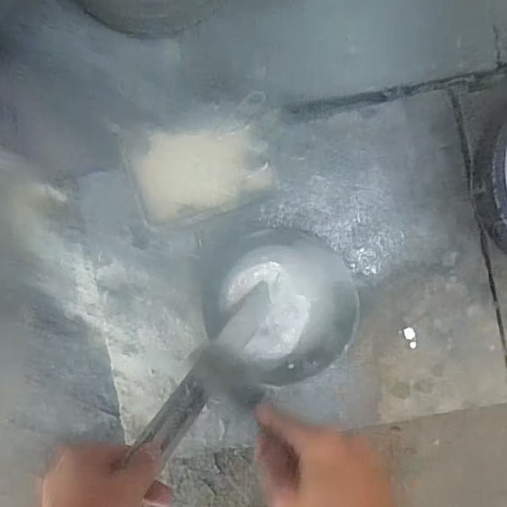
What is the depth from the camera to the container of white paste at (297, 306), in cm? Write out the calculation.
Edges: (202, 305), (360, 305)
True size across the view ~ 18.8 cm
Size in pixels = 360 - 202 = 158 px
Focal length ~ 460 px
Distance from the camera = focal length * true size / size in pixels = 460 * 18.8 / 158 = 54.7 cm
